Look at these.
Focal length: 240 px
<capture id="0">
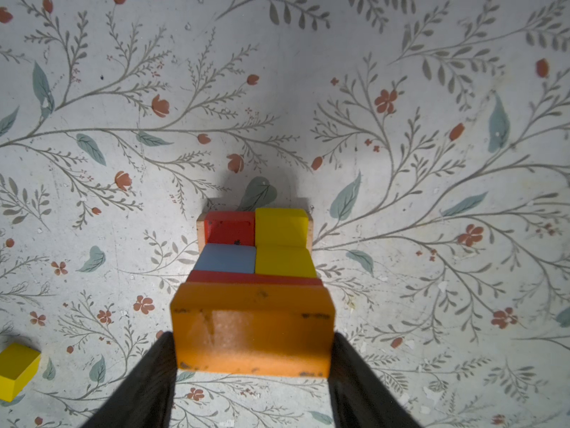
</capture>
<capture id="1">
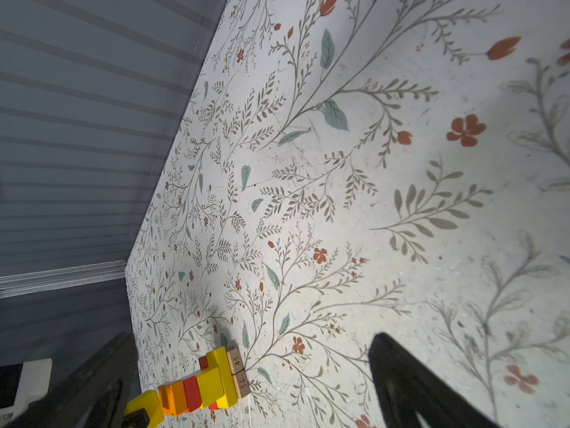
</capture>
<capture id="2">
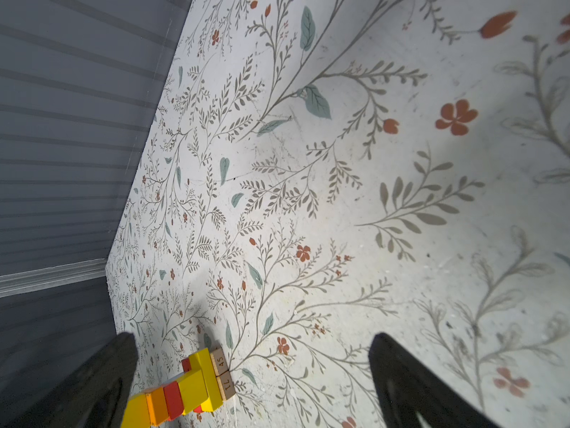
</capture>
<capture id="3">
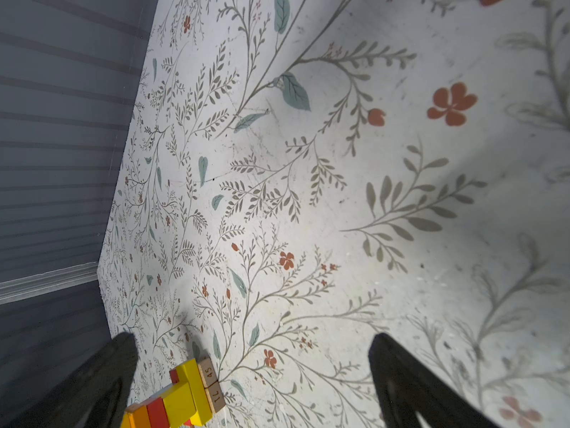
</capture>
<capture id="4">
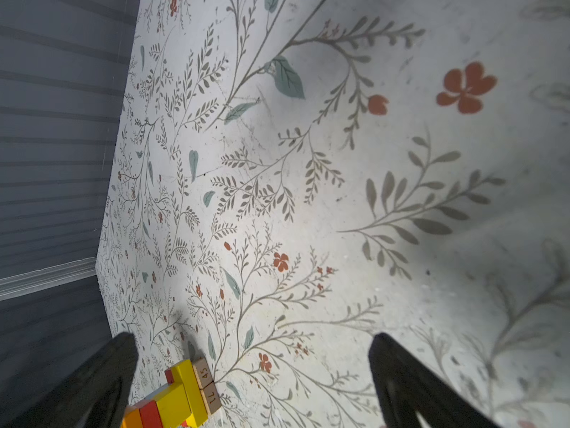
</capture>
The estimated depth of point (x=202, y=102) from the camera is 20.9 cm.
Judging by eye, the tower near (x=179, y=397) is 24.6 cm from the camera.
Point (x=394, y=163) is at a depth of 11.8 cm.
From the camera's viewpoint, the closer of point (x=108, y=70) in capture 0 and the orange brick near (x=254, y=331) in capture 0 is the orange brick near (x=254, y=331) in capture 0.
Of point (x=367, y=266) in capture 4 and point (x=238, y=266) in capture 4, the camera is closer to point (x=367, y=266) in capture 4.
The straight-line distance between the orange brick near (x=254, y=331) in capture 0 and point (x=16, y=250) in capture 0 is 20.3 cm.
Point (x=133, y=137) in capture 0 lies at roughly 14.1 cm from the camera.
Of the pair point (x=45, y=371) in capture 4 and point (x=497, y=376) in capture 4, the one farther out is point (x=45, y=371) in capture 4.
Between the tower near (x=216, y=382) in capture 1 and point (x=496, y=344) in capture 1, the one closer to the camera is point (x=496, y=344) in capture 1.
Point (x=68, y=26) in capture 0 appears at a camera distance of 11.9 cm.
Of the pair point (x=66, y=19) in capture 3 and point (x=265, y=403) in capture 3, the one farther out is point (x=66, y=19) in capture 3.
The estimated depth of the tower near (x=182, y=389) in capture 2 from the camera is 25.7 cm.
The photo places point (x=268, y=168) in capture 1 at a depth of 26.5 cm.
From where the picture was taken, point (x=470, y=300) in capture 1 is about 15.3 cm away.
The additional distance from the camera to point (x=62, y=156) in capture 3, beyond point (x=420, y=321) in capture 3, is 26.2 cm.
